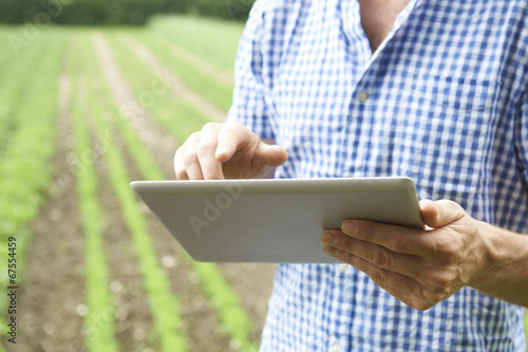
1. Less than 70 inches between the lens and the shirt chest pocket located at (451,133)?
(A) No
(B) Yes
B
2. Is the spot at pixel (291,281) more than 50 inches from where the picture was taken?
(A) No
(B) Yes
A
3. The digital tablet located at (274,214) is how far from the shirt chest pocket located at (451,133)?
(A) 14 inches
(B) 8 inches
B
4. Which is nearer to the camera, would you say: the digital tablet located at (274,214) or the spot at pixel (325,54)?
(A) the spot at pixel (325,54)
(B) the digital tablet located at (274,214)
B
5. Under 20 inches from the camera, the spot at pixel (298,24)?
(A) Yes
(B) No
B
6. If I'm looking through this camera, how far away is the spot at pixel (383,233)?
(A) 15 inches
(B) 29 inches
B
